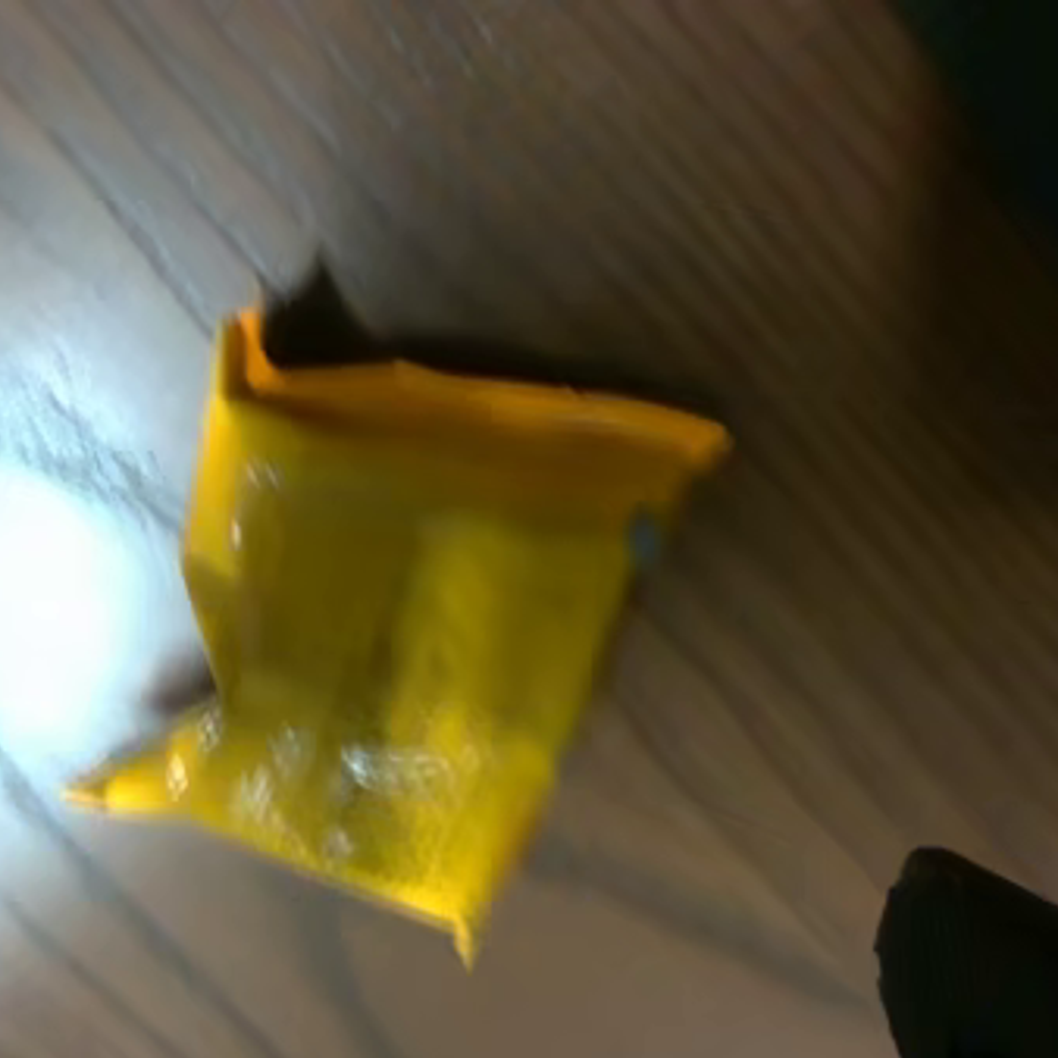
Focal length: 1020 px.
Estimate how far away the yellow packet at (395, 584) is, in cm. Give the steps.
Actual size: about 6.2 cm
Endpoints: (285, 858), (478, 379)
Size in the image = sqrt((478 - 285)^2 + (858 - 379)^2) = 516 px
Depth = focal length * actual size / size in the image = 1020 * 6.2 / 516 = 12.3 cm
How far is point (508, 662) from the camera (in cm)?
12.0
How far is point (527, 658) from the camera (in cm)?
12.1
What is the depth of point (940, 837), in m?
0.15
